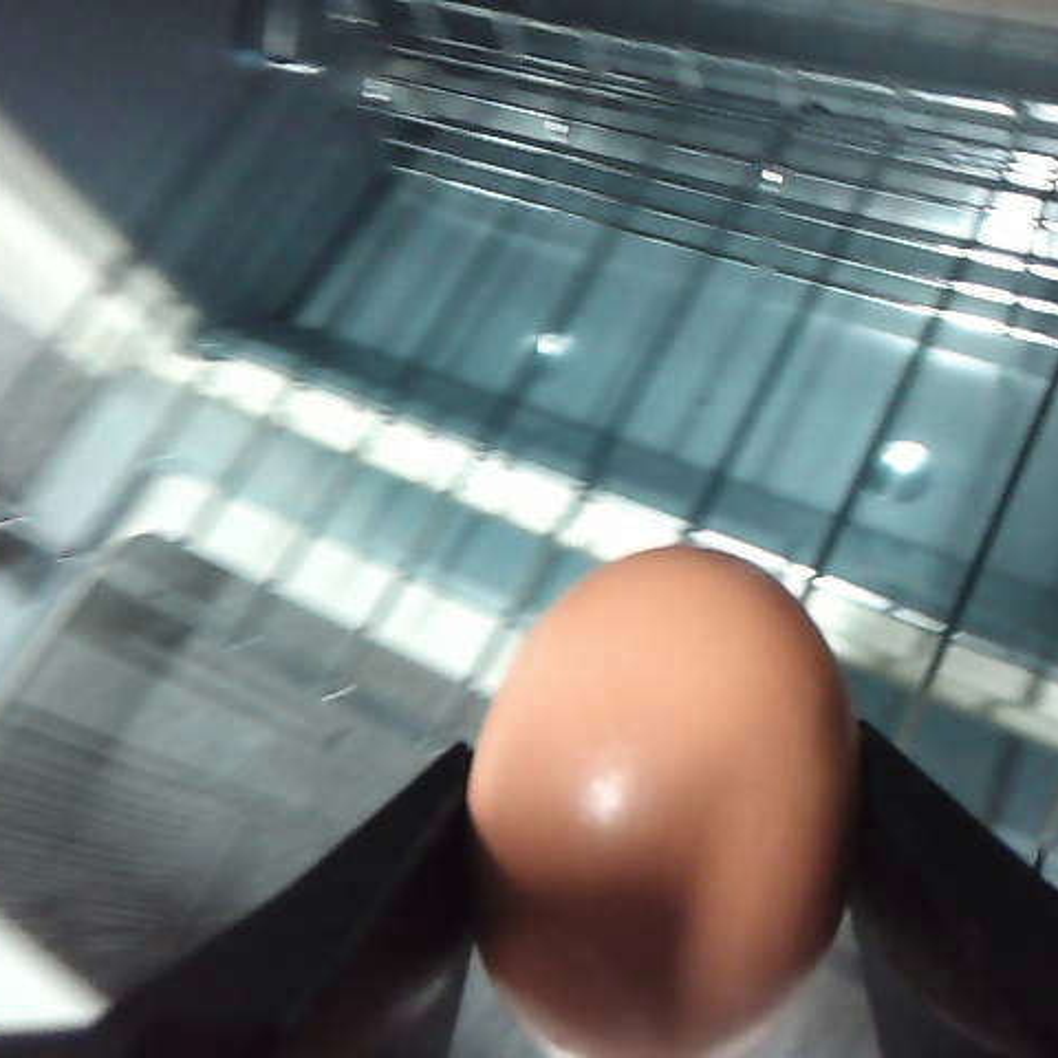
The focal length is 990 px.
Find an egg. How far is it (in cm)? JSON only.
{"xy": [662, 783], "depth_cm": 8.9}
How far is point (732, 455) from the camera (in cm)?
24.7
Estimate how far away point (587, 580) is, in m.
0.11
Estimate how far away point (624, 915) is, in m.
0.09
